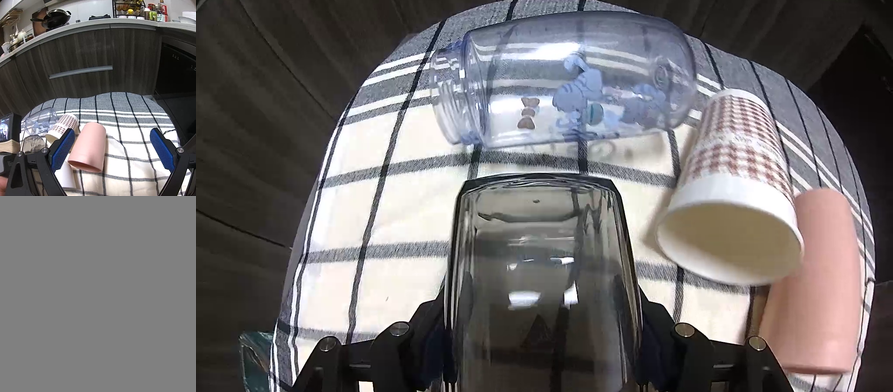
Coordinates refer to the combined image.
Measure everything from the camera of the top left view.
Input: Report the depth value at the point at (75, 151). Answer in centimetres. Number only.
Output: 17.4
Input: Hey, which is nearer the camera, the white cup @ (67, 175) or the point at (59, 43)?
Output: white cup @ (67, 175)
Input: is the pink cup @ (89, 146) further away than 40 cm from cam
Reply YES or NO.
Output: NO
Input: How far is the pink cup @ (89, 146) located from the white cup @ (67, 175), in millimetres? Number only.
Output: 80
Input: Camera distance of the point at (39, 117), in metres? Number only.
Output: 0.269
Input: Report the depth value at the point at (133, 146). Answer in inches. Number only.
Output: 8.8
